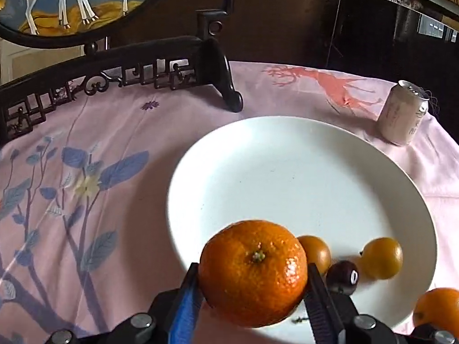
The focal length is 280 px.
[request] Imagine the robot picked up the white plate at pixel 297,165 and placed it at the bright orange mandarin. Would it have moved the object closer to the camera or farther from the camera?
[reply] closer
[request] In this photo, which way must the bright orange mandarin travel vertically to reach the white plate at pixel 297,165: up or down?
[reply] up
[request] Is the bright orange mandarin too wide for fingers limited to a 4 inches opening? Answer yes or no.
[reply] no
